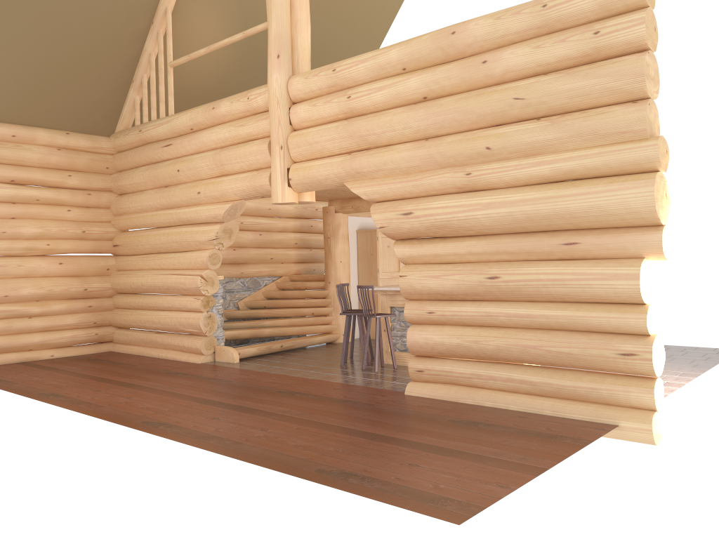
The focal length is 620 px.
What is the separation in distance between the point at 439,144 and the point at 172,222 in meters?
5.95

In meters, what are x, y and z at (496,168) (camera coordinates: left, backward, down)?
(-1.55, -7.04, -1.14)

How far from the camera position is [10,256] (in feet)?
37.8

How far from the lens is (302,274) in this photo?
1434 centimetres

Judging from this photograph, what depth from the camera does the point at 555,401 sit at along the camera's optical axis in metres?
6.60

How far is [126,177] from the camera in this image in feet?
40.4

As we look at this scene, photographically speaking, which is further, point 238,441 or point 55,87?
point 55,87

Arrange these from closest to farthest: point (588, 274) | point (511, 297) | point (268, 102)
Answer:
point (588, 274)
point (511, 297)
point (268, 102)

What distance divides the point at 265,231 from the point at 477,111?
24.1ft

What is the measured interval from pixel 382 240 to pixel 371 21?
18.3ft

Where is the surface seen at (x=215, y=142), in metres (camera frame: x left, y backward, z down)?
(2.43, -10.54, -2.16)

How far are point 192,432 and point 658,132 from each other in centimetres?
555

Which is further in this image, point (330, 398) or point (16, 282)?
point (16, 282)

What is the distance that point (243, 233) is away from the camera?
515 inches

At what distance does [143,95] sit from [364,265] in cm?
570

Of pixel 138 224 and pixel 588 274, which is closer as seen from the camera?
pixel 588 274

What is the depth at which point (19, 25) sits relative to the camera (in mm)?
10431

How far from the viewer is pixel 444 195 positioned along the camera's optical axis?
757cm

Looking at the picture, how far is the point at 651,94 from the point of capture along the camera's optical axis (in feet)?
20.0

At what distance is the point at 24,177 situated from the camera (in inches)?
451

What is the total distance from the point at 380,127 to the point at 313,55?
7.50m

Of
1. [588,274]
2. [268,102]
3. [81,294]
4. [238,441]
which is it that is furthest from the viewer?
[81,294]

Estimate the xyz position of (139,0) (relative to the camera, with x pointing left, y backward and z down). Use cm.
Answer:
(402, -1138, -492)
